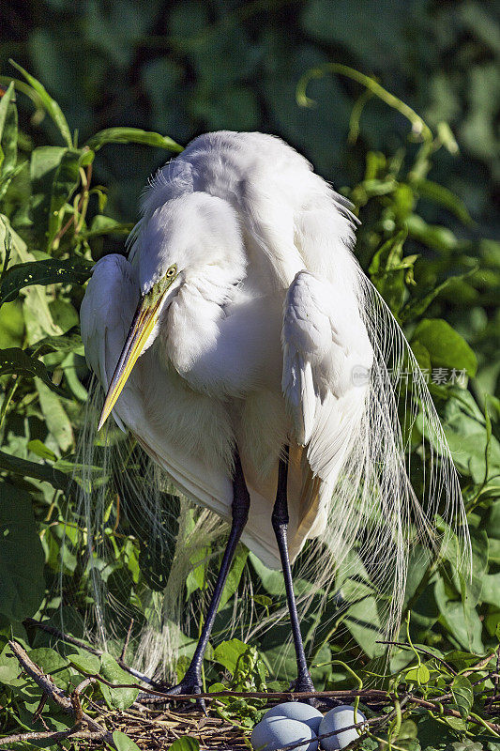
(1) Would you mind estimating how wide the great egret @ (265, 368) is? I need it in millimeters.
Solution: Approximately 266 mm.
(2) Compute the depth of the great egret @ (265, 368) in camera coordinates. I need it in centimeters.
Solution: Maybe 106.5 cm.
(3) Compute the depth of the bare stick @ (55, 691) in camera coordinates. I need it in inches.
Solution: I'd say 36.5 in.
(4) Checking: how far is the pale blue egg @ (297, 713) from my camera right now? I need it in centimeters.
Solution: Roughly 94.5 cm from the viewpoint.
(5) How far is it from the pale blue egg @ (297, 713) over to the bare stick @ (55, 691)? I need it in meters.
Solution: roughly 0.181 m
